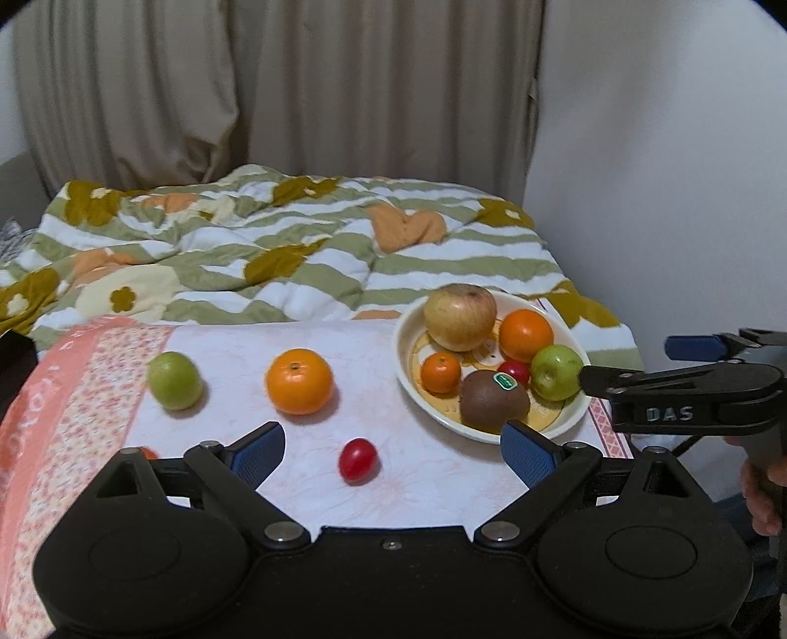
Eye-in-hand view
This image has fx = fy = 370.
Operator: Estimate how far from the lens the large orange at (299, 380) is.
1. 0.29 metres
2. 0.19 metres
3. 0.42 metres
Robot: 1
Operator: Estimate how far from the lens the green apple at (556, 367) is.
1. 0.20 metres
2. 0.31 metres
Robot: 2
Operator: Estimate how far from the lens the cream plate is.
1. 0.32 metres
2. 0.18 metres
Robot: 1
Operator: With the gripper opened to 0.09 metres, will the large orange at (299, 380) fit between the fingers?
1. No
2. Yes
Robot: 2
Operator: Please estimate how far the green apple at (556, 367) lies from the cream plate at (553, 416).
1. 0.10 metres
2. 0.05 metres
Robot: 2
